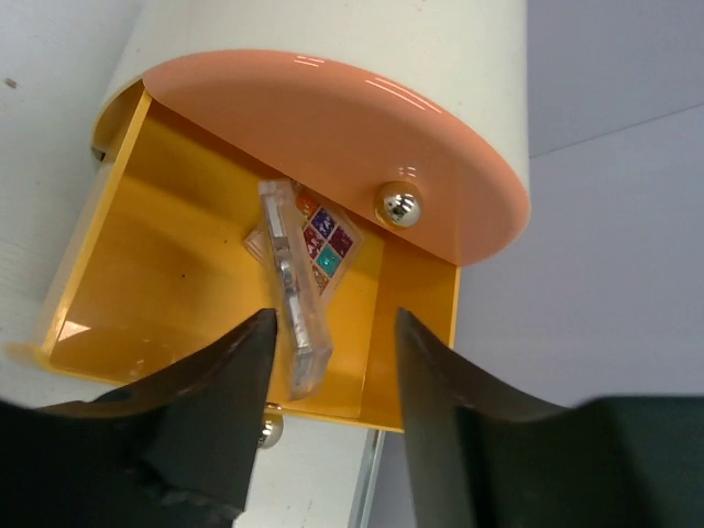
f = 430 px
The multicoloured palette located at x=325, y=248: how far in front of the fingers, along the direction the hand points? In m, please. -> about 0.115 m
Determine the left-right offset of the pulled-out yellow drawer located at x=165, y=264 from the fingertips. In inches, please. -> 3.7 in to the left
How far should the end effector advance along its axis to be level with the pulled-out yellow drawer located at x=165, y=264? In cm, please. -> about 6.4 cm
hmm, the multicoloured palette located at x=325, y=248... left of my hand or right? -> left
